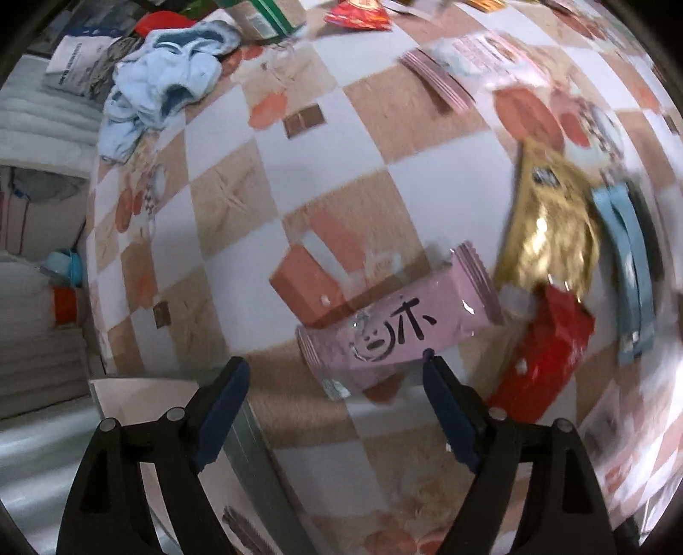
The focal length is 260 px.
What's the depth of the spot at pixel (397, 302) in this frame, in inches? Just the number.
4.1

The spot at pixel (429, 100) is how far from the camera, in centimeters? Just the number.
9.9

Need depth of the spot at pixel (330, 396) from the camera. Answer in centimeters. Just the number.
11.8

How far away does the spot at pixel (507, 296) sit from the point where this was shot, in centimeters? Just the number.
9.4

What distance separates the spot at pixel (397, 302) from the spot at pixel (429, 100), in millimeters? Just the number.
101

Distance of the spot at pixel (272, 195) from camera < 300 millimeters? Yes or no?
yes

